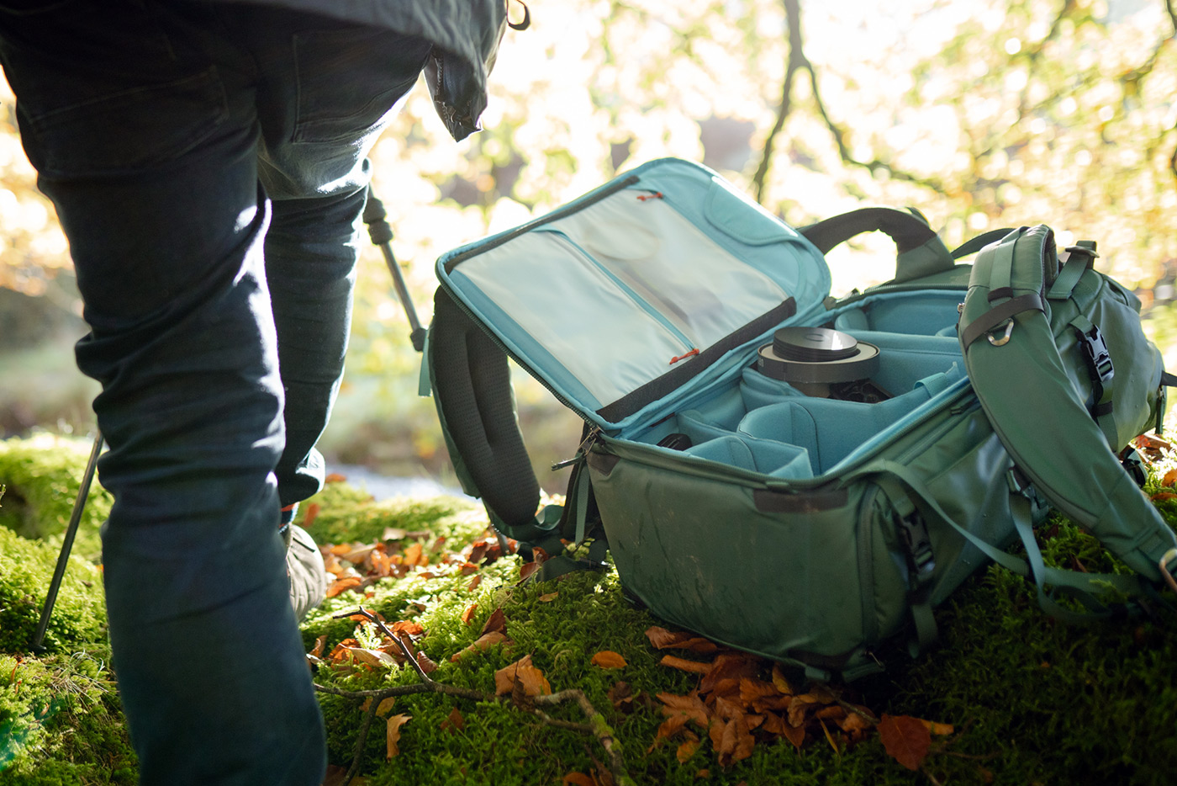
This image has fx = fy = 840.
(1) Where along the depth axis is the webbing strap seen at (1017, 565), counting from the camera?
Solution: 68.5 centimetres.
